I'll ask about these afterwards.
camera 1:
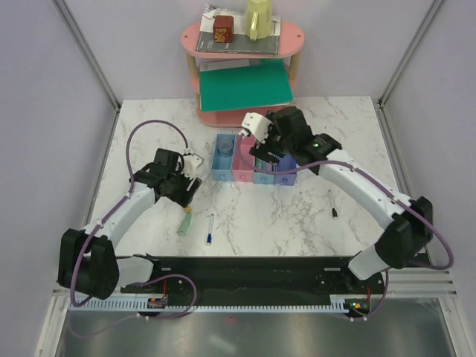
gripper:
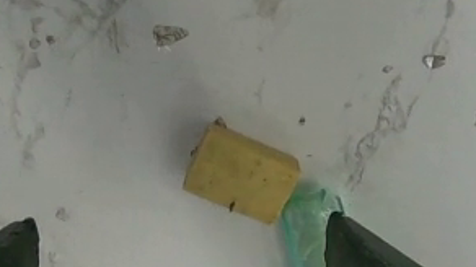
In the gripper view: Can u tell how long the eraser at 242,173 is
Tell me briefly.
It's about 3.4 cm long.
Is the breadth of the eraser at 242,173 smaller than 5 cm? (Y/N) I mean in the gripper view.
Y
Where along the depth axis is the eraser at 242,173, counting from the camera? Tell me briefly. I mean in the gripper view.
I'd estimate 20.3 cm.
